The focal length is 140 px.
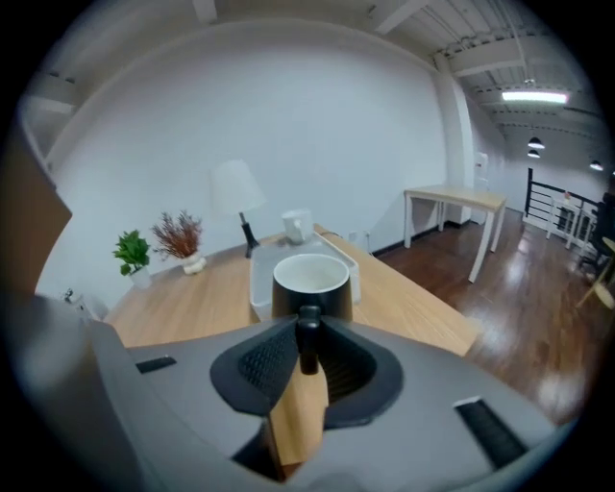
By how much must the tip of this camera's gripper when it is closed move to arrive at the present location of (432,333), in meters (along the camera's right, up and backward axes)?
(0.203, -0.091, -0.058)

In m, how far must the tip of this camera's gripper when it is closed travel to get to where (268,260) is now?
0.263

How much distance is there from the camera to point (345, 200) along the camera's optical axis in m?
1.294

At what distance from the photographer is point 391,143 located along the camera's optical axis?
118.8 cm

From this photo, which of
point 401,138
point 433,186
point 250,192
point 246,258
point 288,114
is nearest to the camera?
point 250,192

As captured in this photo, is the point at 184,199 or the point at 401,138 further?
the point at 401,138

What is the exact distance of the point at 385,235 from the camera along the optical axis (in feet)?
5.102

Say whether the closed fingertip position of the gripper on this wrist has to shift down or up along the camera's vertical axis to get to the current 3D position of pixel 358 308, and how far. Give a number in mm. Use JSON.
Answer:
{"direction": "down", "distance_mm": 72}

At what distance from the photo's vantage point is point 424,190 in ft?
4.109

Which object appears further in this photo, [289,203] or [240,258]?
[289,203]

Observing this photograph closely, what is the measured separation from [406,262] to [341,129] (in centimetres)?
148.5

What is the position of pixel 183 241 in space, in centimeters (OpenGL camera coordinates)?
(-52.9, 0.8, -49.5)

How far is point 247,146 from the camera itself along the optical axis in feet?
3.060

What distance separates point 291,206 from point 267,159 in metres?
0.418

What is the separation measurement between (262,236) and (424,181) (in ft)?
6.547

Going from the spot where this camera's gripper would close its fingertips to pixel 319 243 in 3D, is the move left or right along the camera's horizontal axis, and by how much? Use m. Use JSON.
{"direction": "right", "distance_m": 0.033}

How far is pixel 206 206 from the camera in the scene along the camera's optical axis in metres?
1.009

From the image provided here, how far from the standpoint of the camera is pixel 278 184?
1.100 metres

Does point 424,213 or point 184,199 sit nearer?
point 184,199

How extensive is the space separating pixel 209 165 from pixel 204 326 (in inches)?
45.07

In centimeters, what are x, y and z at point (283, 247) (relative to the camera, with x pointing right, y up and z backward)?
(-6.9, -1.1, -39.2)

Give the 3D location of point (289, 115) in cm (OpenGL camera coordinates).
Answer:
(-15.2, 100.5, -91.3)

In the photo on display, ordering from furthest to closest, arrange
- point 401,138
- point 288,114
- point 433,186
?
point 433,186 > point 401,138 > point 288,114

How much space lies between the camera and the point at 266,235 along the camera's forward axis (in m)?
1.225

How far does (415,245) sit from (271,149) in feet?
6.374

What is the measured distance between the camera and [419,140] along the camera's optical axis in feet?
4.076

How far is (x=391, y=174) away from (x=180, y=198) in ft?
6.530
